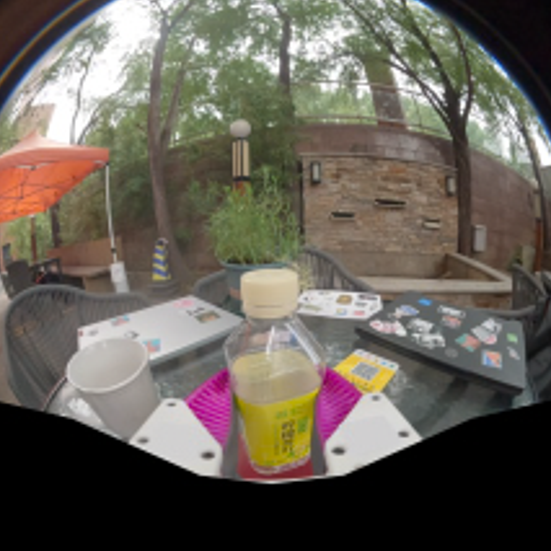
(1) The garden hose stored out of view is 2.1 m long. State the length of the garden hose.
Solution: The garden hose is 2.1 m long.
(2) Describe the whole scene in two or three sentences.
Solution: An outdoor patio has a glass-topped table with woven chairs around it. On the table are a mug, a potted plant, sticker-covered laptops and a bottle with a yellow label. Trees, a stone-faced wall and an orange canopy are in the background.
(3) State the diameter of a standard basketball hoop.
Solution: A standard basketball hoop is about 46 cm (18 inches) in diameter.
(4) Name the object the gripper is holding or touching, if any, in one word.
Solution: Bottle
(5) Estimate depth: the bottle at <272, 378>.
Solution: 0.09 m.
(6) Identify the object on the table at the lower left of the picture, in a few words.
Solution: A white mug
